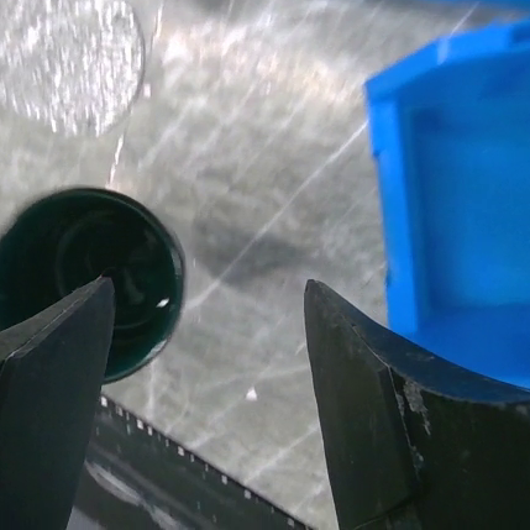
[INFO] fingertip-to-glossy dark green cup @ (79, 236) lateral offset (centimeters; count right as positive): -7
[INFO] the blue bin @ (491, 121) fingertip range (centimeters): 23
[INFO] the glossy dark green cup @ (79, 236) depth (from camera) (centimeters): 25
